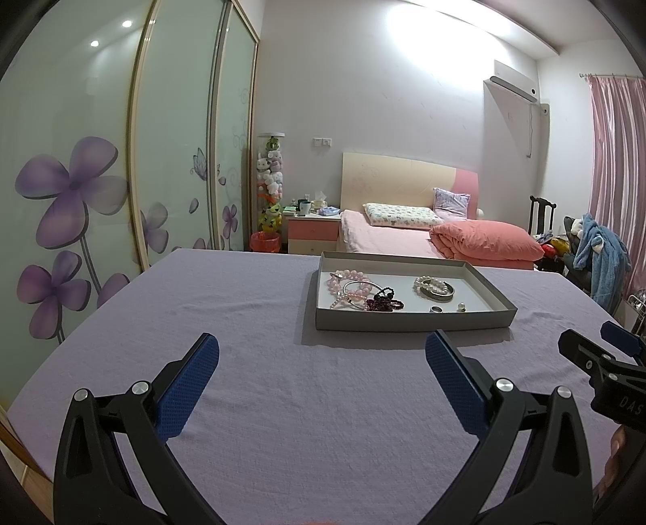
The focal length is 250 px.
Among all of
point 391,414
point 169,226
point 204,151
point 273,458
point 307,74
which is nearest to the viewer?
point 273,458

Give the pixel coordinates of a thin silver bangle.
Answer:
(360, 288)

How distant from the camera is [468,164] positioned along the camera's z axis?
2205 millimetres

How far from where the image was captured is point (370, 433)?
0.183 meters

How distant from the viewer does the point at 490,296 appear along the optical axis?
0.389 meters

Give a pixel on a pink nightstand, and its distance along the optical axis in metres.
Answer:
(315,230), 2.128 metres

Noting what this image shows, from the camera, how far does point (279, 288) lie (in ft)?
1.381

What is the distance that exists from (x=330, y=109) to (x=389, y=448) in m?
2.471

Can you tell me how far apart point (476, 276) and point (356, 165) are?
1985mm

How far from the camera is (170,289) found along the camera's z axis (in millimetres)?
386

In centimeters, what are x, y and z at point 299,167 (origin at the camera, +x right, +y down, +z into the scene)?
(-21.5, -90.0, 226.1)

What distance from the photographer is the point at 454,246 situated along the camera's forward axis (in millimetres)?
1389

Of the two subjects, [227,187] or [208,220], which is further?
[227,187]

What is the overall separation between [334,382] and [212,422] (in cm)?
13.1

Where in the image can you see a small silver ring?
[436, 310]

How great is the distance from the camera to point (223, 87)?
51.70 inches

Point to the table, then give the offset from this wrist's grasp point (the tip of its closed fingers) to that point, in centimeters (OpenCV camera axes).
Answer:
[250, 307], offset (-10.8, 3.4, 23.2)

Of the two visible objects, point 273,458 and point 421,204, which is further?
point 421,204

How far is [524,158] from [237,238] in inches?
134.55

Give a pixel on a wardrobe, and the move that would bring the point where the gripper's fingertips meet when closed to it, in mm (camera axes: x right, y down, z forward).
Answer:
[121, 162], offset (-696, -382, 472)

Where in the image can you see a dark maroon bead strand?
(386, 301)

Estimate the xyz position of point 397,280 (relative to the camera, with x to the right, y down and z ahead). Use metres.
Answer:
(0.145, 0.036, 0.466)

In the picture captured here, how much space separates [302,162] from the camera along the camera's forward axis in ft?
7.366
